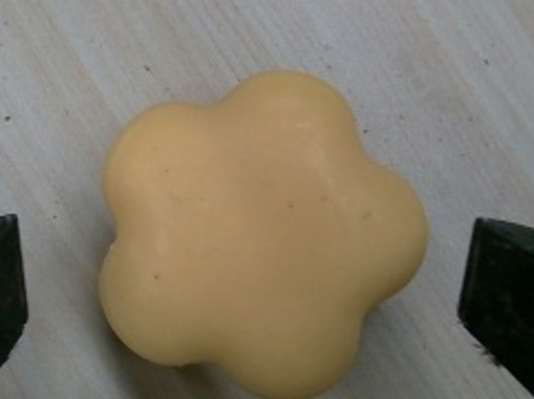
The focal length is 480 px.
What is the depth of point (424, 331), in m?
0.120
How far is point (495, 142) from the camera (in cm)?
12.2
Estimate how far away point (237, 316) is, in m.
0.086
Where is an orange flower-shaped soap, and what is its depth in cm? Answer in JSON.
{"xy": [272, 241], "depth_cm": 8.7}
